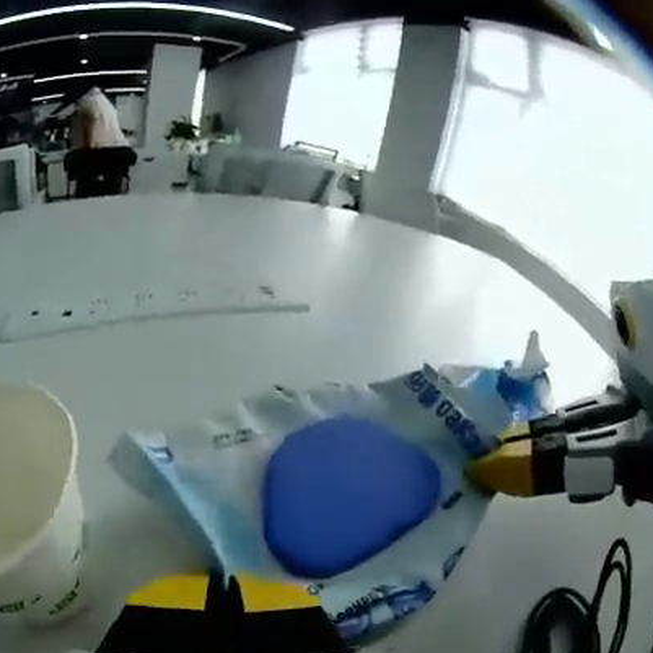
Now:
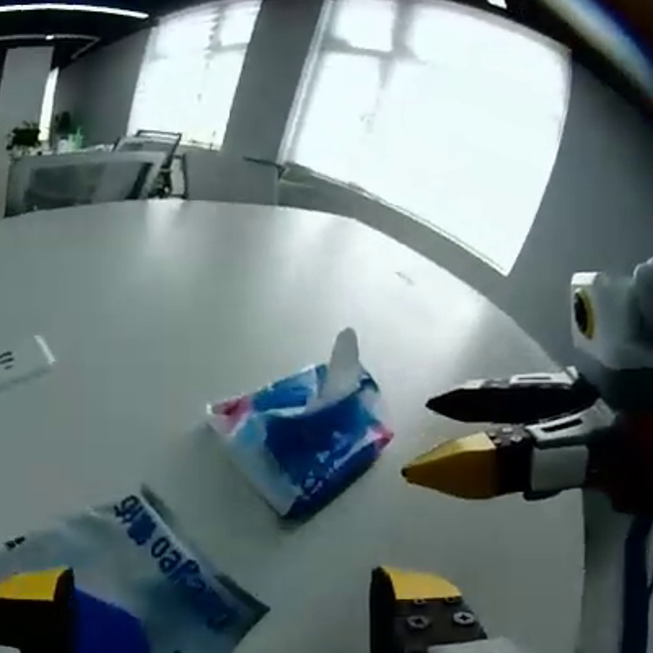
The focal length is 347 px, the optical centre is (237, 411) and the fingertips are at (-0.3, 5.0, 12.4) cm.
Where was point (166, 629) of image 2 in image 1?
[449, 471]
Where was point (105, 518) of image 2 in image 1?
[396, 387]
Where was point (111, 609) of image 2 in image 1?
[409, 450]
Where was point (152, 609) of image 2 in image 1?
[437, 455]
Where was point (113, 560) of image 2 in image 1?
[402, 417]
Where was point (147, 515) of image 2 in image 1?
[432, 385]
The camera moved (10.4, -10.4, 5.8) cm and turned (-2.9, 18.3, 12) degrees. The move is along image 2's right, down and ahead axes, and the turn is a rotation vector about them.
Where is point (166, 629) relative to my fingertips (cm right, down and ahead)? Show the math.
Same point in image 1: (449, 471)
Lens distortion: too large to triangulate
Depth: about 15.0 cm
Right of the camera: about -3.6 cm
Down from the camera: about 11.2 cm
From the fingertips = (right, down, depth) - fingertips = (-3.6, 11.2, 15.0) - (-0.3, 5.0, 12.4) = (-3.3, 6.2, 2.6) cm
Between the fingers? no
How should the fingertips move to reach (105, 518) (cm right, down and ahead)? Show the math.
Same point in image 1: (396, 387)
Lens distortion: too large to triangulate
Depth: about 17.8 cm
Right of the camera: about -7.4 cm
Down from the camera: about 6.0 cm
From the fingertips = (right, down, depth) - fingertips = (-7.4, 6.0, 17.8) - (-0.3, 5.0, 12.4) = (-7.1, 1.0, 5.4) cm
Between the fingers? no
